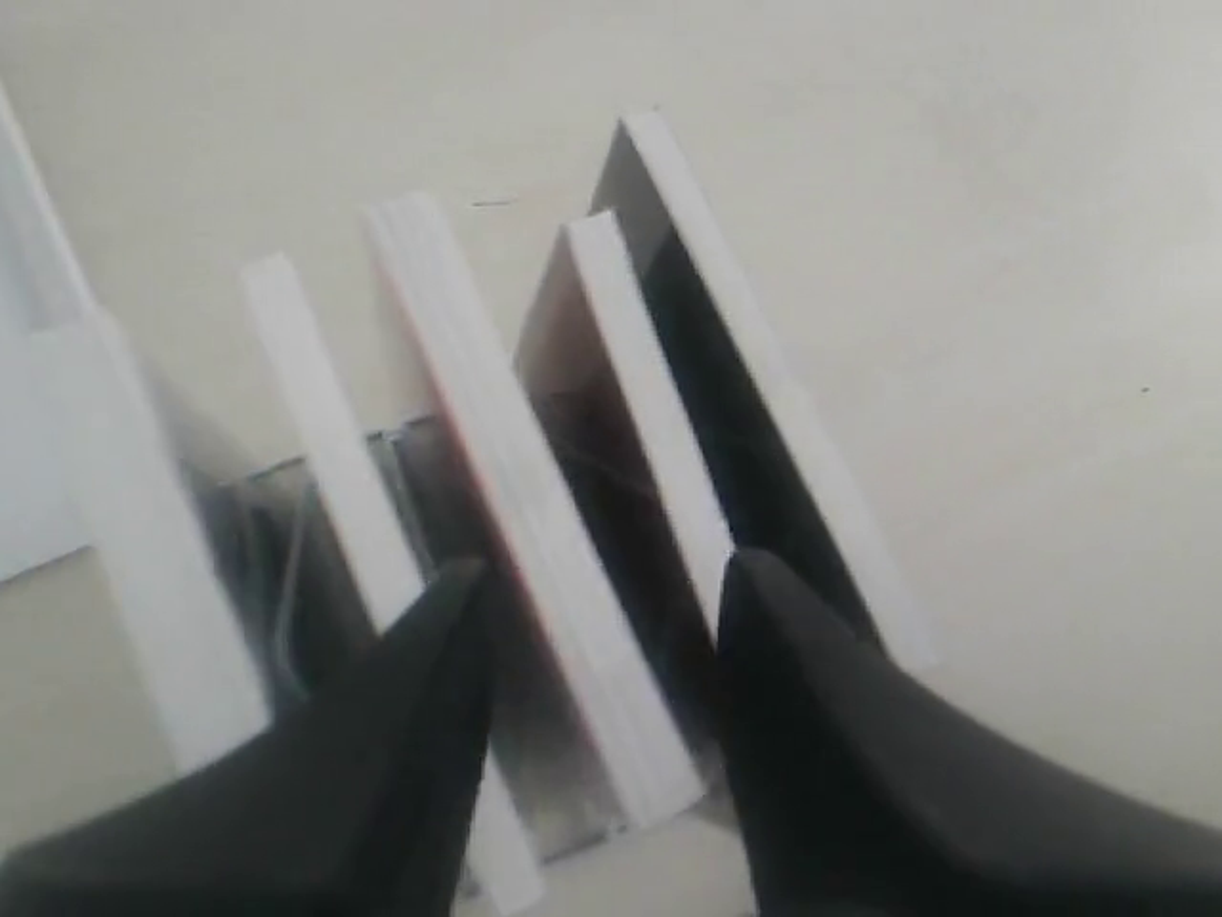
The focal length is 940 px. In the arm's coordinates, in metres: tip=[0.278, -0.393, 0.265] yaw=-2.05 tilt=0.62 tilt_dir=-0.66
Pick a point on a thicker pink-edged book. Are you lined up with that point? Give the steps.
Thicker pink-edged book: pixel (537, 537)
Where the gripper would land, going straight down: (570, 663)
Offset right in the picture ≈ -0.007 m
Offset up in the picture ≈ 0.024 m
Picture right, in the arm's axes = (cos(yaw), sin(yaw)) = (cos(-2.05), sin(-2.05)) = (-0.461, -0.887)
Picture up, in the arm's axes = (-sin(yaw), cos(yaw)) = (0.887, -0.461)
Move = offset right × picture right + offset up × picture up = -0.007 × (-0.461, -0.887) + 0.024 × (0.887, -0.461) = (0.025, -0.005) m
Target = tip + move = (0.278, -0.393) + (0.025, -0.005) = (0.303, -0.398) m
Distance to move = √(0.025² + (-0.005)²) = 0.025 m
Lined up (within 0.02 m)? 0.025 ≥ 0.02, so no
